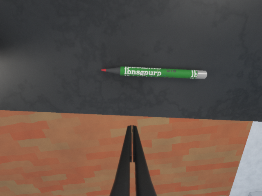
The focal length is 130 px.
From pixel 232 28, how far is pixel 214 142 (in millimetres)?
199

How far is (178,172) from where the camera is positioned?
285mm

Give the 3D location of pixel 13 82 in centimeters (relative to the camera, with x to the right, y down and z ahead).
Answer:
(-17.2, -2.2, 19.2)

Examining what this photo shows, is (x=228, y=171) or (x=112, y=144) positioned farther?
(x=228, y=171)

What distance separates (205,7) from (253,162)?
5.326 feet

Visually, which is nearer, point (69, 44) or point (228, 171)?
point (69, 44)

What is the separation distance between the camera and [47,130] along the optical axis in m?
0.229

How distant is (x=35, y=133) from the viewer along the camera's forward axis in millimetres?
231

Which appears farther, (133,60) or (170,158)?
(170,158)

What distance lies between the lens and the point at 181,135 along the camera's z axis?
0.803 ft

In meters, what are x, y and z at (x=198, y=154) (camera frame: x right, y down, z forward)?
(0.137, 0.114, 0.265)

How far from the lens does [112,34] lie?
17.1cm

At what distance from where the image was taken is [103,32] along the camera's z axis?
0.558ft

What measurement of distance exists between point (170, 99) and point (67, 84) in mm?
161

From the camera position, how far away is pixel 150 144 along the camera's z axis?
9.87 inches

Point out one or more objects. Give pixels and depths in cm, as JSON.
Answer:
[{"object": "marker", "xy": [158, 72], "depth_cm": 18.1}]

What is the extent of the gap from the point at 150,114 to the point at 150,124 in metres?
0.022

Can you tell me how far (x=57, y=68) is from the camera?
18.6cm
